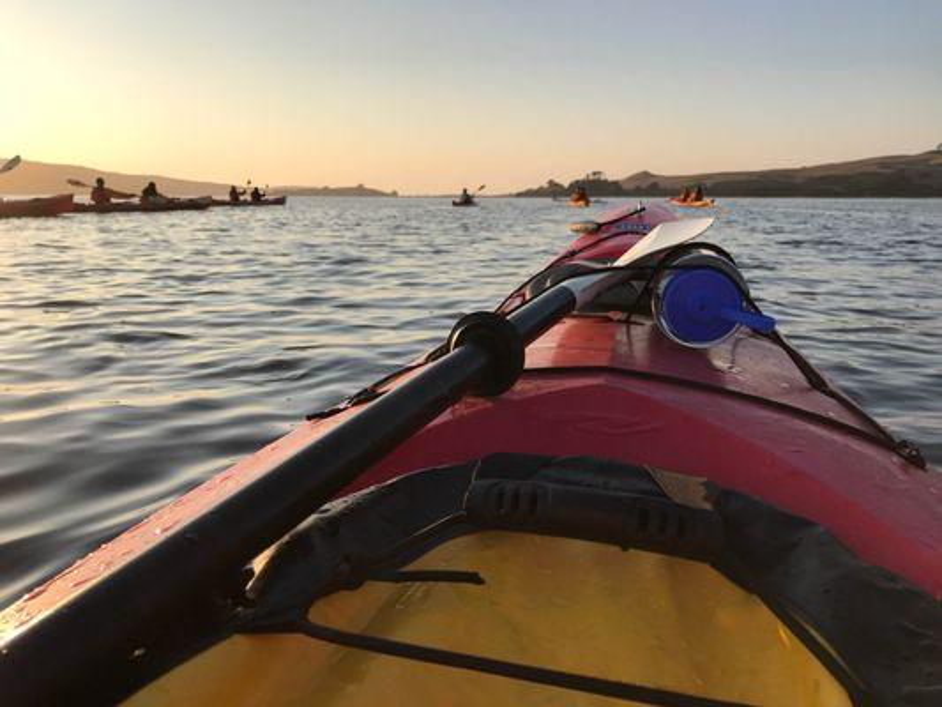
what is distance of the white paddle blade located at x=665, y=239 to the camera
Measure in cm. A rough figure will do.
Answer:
The depth is 206 centimeters.
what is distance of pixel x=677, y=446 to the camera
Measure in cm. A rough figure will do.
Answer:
The depth is 179 centimeters.
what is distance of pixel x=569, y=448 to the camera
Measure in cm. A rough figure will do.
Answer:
The depth is 180 centimeters.
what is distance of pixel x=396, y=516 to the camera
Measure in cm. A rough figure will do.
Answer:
The depth is 175 centimeters.
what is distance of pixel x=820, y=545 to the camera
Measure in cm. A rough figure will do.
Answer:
The depth is 171 centimeters.
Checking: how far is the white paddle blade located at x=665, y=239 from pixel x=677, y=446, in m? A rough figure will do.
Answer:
Roughly 0.48 meters in a straight line.
